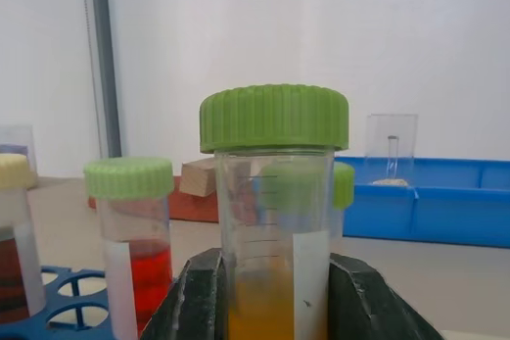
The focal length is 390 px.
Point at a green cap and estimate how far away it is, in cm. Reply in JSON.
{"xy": [261, 117], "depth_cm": 7.3}
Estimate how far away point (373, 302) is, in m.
0.069
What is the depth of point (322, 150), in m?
0.078
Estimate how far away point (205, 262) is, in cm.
8.6
